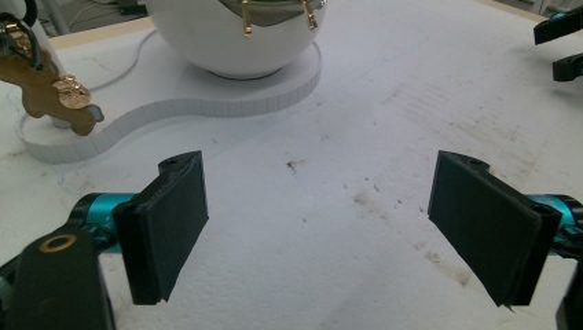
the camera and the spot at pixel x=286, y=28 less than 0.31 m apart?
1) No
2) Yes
2) Yes

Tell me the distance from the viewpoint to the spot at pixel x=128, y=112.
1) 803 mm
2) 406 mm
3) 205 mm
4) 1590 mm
3) 205 mm

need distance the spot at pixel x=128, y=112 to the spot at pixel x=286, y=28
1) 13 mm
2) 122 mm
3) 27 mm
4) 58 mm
2) 122 mm

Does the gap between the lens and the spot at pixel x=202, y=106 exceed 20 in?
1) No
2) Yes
1) No

